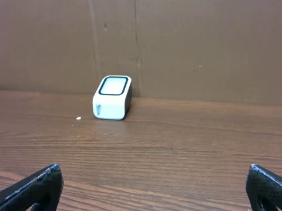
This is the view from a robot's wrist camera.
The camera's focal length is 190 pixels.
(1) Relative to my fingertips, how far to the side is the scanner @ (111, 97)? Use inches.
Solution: left 4.4
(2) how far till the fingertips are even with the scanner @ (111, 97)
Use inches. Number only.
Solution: 15.6
